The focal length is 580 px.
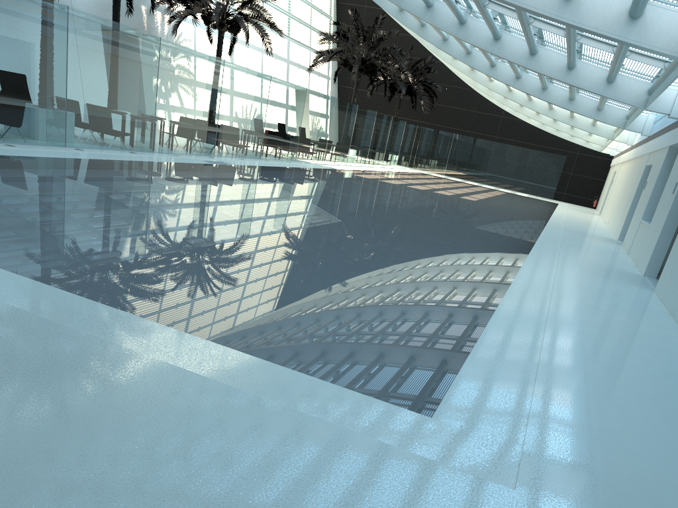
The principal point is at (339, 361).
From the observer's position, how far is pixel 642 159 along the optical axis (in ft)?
61.1

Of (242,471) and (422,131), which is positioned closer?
(242,471)

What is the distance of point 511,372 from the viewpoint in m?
4.62

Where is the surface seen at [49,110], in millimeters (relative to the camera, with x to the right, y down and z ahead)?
(-5812, -5045, 11582)

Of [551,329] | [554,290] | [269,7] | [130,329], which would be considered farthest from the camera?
[269,7]

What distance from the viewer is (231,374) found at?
11.6 ft

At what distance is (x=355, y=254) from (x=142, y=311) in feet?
13.6

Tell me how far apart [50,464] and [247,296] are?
9.88 ft

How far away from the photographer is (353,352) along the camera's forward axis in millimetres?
4369

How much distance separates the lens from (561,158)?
3518 cm

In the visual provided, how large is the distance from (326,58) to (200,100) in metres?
14.7

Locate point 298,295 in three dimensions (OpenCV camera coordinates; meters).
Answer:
(-0.39, -0.63, 5.52)

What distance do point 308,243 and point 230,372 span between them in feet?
15.6

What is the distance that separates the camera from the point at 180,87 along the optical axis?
15.0m

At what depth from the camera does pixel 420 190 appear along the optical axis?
21.6 m

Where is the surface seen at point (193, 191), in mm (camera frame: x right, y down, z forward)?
(-2608, -3037, 10312)

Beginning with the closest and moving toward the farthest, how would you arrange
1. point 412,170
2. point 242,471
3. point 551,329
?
point 242,471
point 551,329
point 412,170

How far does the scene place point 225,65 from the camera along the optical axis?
1642 cm

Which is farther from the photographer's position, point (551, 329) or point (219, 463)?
point (551, 329)

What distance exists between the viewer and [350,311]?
17.6 ft

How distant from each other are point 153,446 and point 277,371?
1265 mm

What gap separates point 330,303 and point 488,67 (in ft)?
58.7

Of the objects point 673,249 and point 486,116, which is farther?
point 486,116
